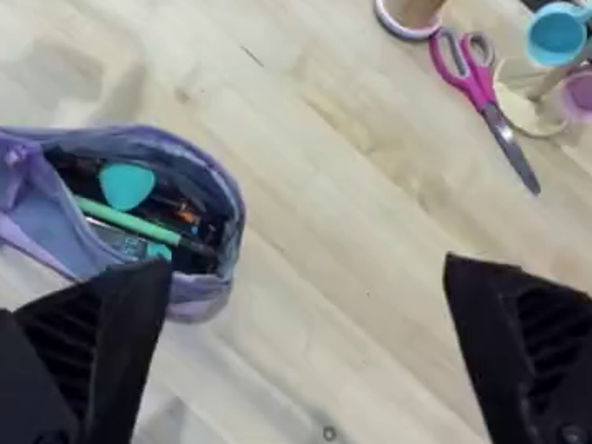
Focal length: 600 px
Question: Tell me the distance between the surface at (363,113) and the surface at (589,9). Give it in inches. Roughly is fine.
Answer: 9 in

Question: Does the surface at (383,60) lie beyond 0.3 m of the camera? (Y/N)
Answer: Y

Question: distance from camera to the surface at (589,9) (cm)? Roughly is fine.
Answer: 56 cm

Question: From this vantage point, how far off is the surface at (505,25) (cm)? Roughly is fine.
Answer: 70 cm

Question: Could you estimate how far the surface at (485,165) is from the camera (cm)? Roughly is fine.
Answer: 63 cm

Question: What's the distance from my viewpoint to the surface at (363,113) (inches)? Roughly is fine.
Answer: 24 in

